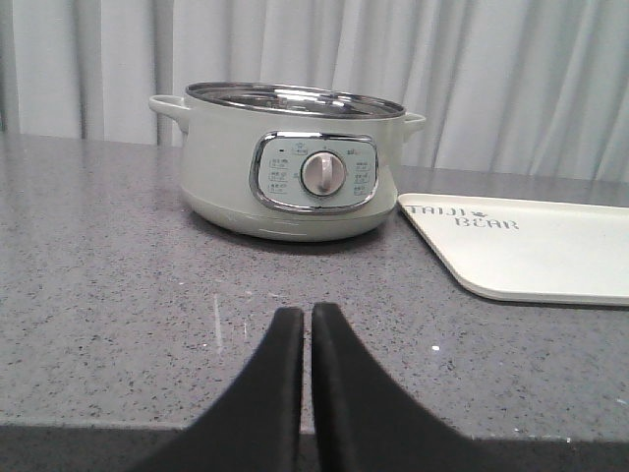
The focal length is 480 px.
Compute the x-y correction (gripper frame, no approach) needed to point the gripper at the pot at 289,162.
0.3 inches to the left; 1.7 inches down

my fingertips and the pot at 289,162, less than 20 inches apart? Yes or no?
Yes

